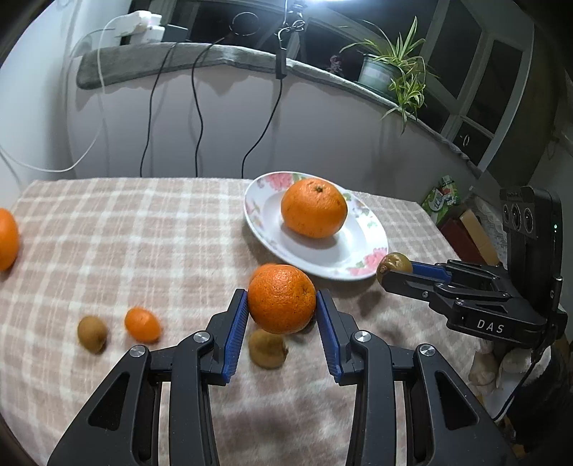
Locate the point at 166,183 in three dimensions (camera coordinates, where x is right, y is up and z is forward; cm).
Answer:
(-15.3, 7.2, 25.6)

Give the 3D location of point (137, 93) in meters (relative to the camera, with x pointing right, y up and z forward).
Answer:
(-0.275, 0.274, 0.282)

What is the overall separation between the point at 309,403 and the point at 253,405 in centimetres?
4.2

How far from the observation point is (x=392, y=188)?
0.679 meters

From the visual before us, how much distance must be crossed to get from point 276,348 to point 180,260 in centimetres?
11.7

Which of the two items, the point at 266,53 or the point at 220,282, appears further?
the point at 266,53

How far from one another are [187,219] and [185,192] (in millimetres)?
52

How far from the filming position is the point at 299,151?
0.496m

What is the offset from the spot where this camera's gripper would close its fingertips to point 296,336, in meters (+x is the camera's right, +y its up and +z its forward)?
(0.012, -0.046, 0.039)

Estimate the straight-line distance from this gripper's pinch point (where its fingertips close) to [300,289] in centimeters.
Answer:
2.6

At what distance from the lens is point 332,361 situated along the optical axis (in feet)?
0.243

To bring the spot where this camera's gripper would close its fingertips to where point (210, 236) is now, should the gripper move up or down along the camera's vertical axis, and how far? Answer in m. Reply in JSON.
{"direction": "up", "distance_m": 0.036}

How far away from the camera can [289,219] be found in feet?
0.748

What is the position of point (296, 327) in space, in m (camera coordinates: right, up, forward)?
(0.007, -0.045, 0.106)

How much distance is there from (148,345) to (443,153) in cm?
93.1

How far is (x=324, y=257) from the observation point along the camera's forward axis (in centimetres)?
23.8

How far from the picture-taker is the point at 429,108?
4.083ft

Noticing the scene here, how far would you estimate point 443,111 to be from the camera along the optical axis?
127.5cm

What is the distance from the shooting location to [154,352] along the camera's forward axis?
0.069 metres

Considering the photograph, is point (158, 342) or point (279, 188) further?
point (279, 188)

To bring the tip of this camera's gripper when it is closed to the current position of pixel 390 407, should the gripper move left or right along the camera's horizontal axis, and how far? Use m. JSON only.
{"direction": "right", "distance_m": 0.031}

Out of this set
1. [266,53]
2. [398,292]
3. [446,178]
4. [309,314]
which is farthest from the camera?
[446,178]

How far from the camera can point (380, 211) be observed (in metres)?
0.375

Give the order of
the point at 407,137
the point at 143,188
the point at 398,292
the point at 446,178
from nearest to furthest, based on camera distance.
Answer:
the point at 398,292
the point at 143,188
the point at 407,137
the point at 446,178

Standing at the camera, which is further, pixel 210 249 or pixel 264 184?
pixel 264 184

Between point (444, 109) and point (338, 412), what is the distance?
84.51 inches

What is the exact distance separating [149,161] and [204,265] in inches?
14.02
